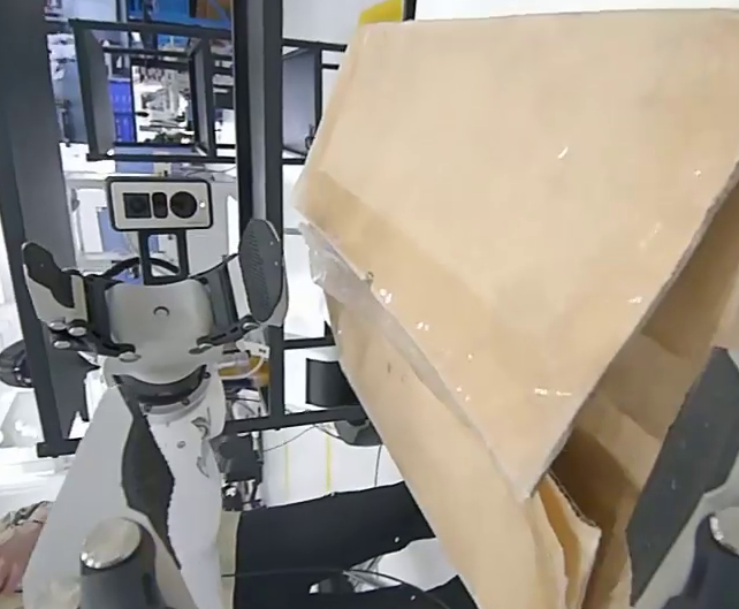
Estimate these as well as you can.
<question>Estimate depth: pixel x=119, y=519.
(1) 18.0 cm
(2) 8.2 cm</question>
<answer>2</answer>
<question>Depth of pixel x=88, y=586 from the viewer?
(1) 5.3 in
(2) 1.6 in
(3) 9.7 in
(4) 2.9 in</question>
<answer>4</answer>
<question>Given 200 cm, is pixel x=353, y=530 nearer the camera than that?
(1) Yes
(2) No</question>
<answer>1</answer>
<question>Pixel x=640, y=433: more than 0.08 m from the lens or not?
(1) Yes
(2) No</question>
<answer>1</answer>
